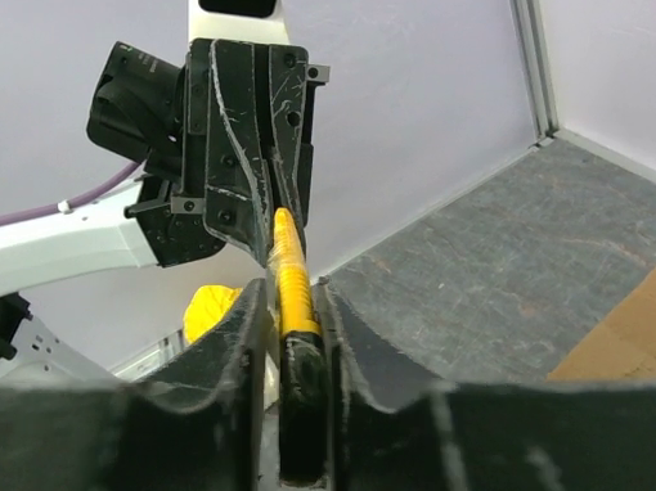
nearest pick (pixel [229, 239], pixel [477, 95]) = pixel [229, 239]
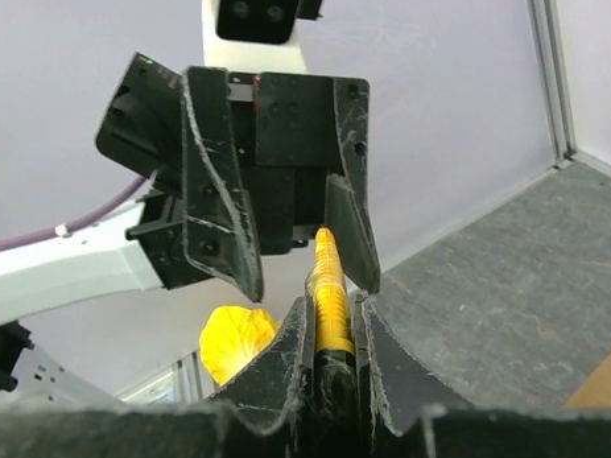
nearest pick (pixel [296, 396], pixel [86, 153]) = pixel [296, 396]
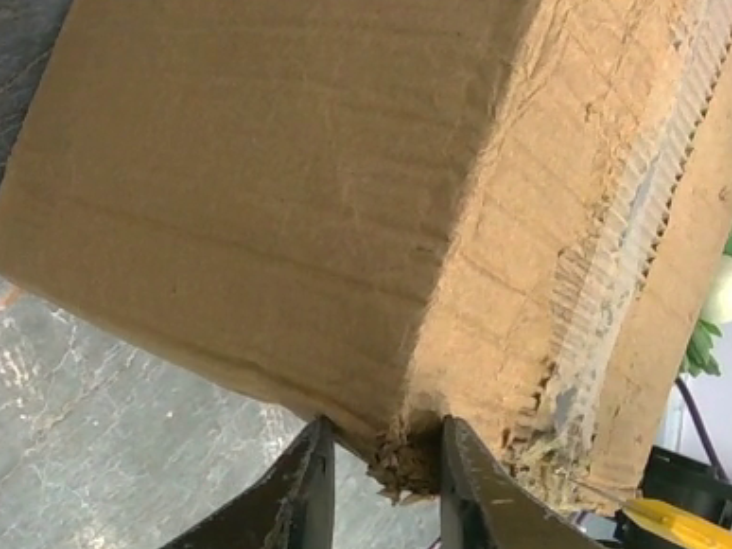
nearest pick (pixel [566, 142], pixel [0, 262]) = pixel [566, 142]
